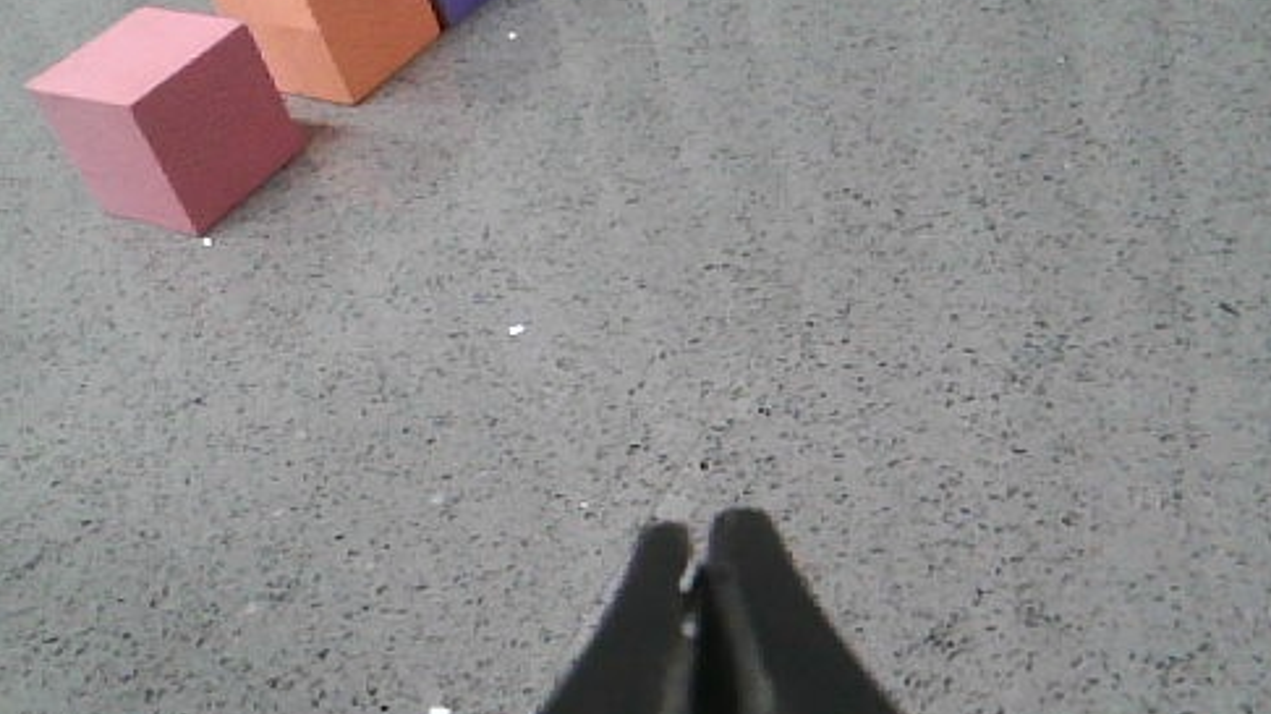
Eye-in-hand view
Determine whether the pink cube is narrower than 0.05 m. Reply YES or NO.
NO
